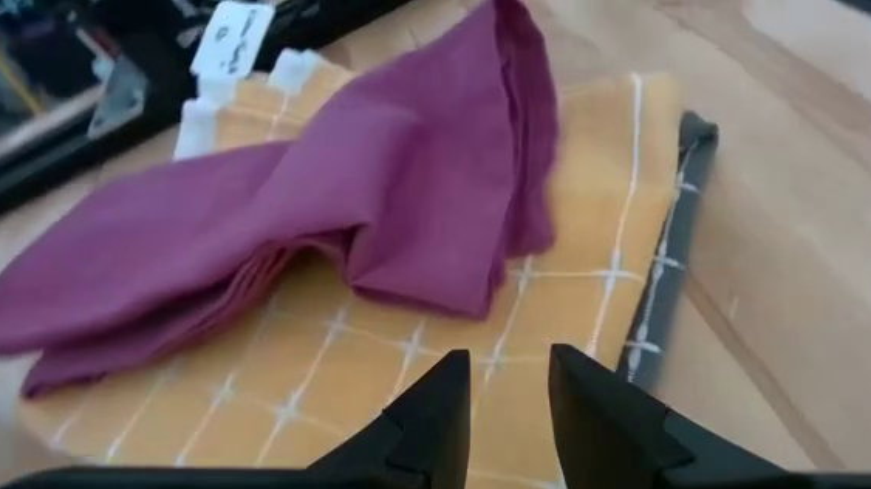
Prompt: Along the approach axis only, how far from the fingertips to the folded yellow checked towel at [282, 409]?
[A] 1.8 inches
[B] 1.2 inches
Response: A

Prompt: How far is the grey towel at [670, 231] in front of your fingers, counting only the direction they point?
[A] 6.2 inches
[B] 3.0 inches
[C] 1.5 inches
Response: B

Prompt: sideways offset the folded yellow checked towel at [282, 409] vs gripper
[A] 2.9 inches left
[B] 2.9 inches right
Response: A

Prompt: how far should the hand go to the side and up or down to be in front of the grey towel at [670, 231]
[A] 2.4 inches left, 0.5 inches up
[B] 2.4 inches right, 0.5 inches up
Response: B

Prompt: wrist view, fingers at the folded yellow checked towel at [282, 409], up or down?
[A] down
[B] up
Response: A

